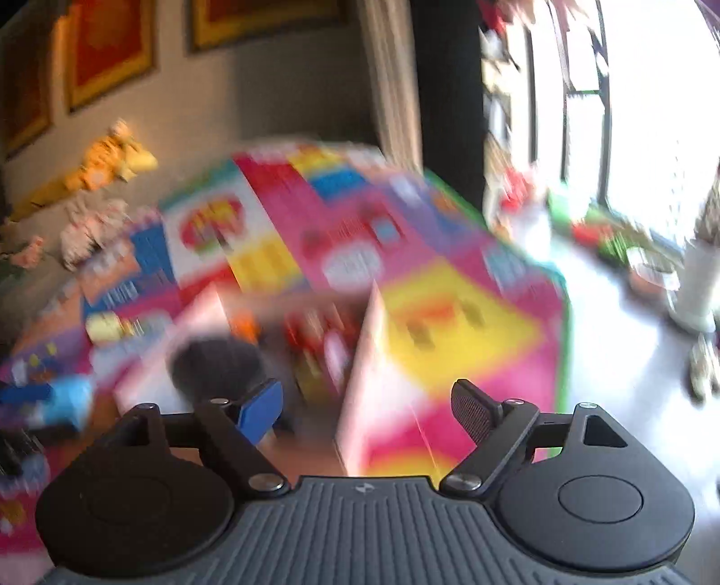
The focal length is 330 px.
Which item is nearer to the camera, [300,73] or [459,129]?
[459,129]

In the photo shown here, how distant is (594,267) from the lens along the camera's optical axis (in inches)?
68.44

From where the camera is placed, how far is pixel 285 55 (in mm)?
1116

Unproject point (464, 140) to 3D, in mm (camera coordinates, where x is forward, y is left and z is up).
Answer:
(1043, -347, 579)

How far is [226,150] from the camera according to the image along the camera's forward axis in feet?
3.808

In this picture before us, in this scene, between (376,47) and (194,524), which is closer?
(194,524)

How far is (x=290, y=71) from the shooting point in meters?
1.155

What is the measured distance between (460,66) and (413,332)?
1.020 meters

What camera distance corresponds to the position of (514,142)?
3.243m

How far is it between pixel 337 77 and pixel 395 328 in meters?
1.265

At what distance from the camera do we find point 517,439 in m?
0.071

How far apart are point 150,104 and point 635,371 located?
2.482 m

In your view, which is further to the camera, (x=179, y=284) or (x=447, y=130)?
(x=447, y=130)

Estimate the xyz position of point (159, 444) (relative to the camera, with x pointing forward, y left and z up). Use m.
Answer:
(0.062, 0.048, -0.032)

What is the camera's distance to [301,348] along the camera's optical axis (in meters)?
0.322

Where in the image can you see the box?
(355, 368)

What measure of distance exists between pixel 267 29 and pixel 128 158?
0.836 metres

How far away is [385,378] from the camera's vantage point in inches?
12.41
